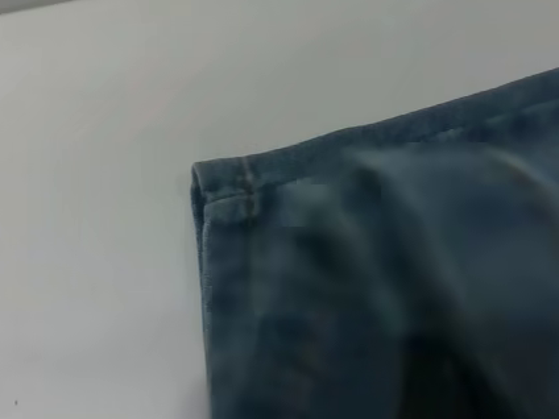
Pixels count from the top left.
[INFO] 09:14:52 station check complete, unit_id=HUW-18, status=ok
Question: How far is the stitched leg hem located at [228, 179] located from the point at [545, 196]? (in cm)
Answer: 11.1 cm

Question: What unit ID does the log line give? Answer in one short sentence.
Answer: The unit ID is HUW-18.

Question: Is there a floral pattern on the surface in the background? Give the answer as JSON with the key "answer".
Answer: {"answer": "no"}

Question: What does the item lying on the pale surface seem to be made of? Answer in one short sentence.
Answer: It seems to be made of denim or a similar woven fabric.

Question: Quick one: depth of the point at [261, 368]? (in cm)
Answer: 26.9 cm

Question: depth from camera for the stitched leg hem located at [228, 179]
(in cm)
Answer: 28.9 cm

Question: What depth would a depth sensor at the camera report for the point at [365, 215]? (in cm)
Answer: 28.3 cm

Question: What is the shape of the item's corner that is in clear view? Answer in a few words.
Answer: Roughly a right angle

